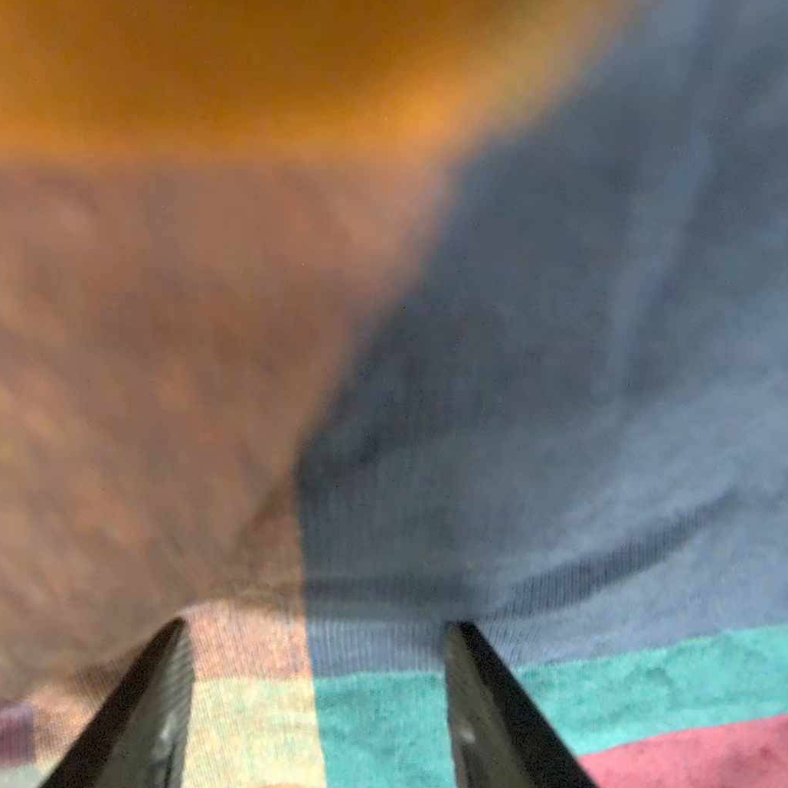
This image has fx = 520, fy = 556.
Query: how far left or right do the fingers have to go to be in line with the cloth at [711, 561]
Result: Right 7.3 cm.
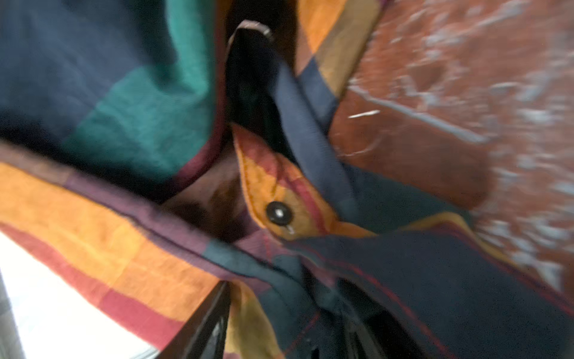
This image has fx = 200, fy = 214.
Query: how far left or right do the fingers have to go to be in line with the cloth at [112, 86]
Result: Left 5.2 cm.
